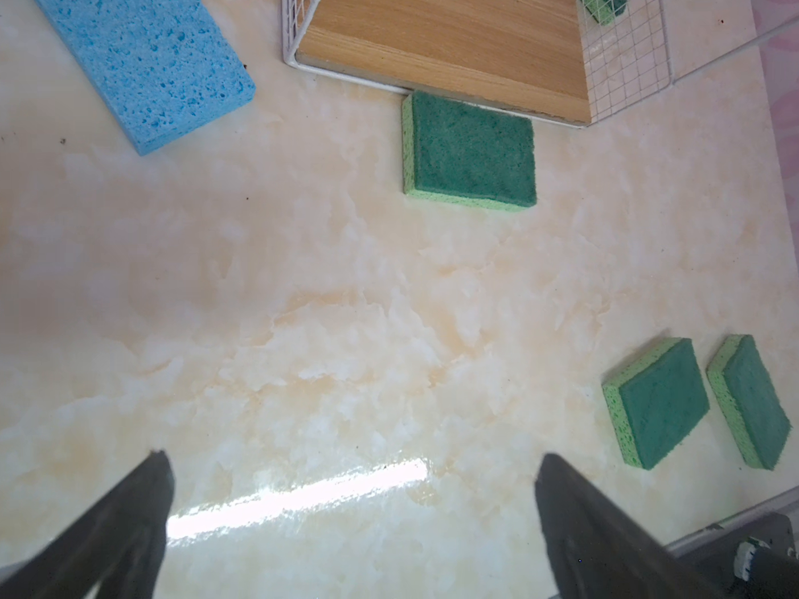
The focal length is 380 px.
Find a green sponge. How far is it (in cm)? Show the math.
Location: (469, 161)
Opposite edges: (461, 203), (476, 107)
Size in the image = √((476 - 461)² + (203 - 107)²) = 97 px
Actual size ≈ 7.4 cm
Depth = focal length × actual size / size in the image = 380 × 7.4 / 97 = 29.0 cm
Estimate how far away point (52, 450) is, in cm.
18.3
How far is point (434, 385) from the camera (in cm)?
27.1
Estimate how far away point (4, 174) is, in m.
0.19
